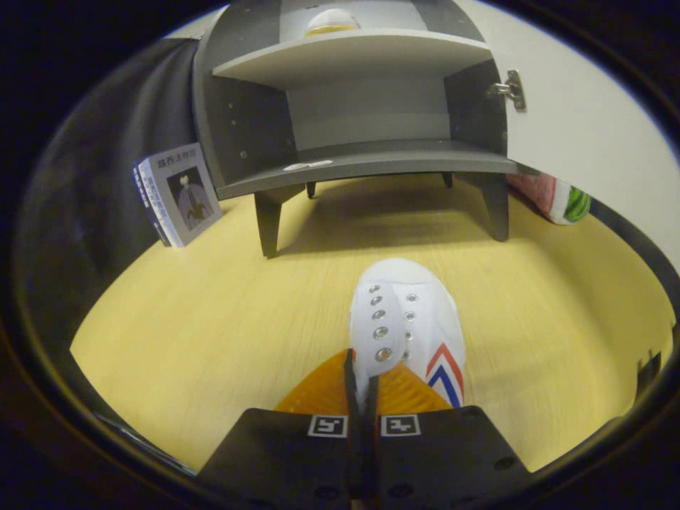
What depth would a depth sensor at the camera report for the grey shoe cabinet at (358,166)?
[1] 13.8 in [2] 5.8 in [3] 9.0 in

[3]

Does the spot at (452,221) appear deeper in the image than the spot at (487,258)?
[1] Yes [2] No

[1]

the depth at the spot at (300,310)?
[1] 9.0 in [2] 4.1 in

[1]

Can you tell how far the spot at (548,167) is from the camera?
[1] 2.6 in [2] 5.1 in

[2]

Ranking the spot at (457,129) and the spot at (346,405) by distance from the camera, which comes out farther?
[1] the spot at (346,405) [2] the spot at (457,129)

[2]

